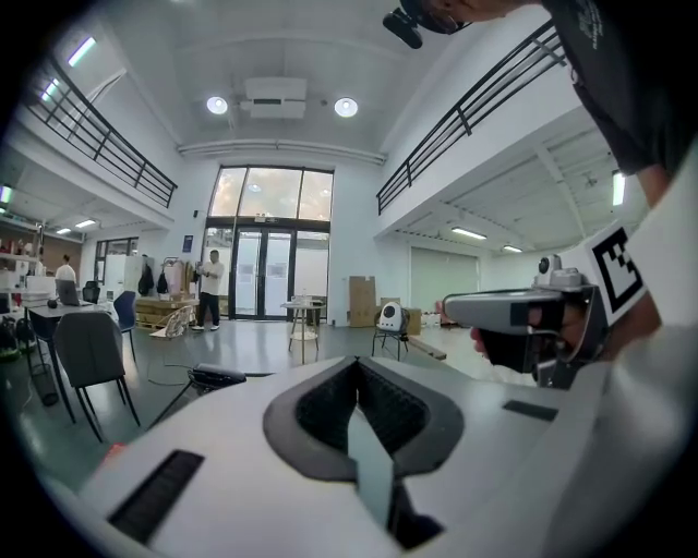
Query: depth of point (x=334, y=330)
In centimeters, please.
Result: Roughly 356 cm.
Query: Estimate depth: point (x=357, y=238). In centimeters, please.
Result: Somewhere near 432 cm.
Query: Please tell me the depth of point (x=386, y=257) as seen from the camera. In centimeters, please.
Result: Looks like 451 cm.
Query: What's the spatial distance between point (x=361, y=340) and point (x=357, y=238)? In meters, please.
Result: Roughly 2.62 m in a straight line.
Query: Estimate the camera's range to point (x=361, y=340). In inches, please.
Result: Around 118 in.
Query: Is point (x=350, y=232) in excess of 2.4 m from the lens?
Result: Yes
